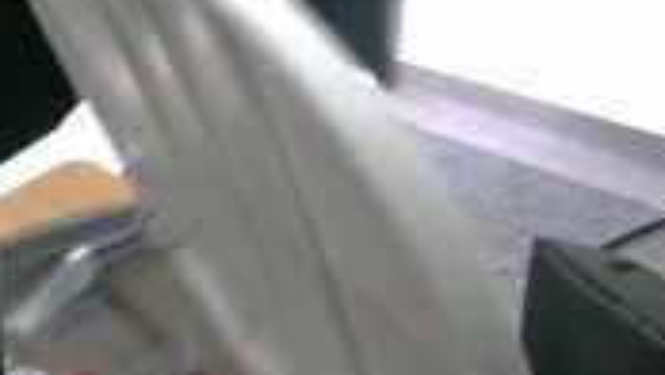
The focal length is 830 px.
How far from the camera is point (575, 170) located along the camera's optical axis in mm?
1816

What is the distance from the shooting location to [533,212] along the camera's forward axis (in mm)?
1707

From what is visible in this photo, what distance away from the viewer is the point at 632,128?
1.801 meters

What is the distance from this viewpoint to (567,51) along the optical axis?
180.8 centimetres

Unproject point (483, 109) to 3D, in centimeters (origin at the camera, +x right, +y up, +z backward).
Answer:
(32.8, 17.3, -198.1)

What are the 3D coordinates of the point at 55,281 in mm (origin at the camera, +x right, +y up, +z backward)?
(-82, -28, -236)

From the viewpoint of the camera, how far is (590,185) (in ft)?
5.824

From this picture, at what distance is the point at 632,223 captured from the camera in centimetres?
167.8

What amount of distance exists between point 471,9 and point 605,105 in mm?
336

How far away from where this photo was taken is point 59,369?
0.237 metres

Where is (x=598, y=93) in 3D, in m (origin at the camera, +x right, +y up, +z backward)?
(0.524, 0.185, -1.818)

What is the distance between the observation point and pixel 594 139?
1.852m

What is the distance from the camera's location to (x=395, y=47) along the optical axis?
2.005 m
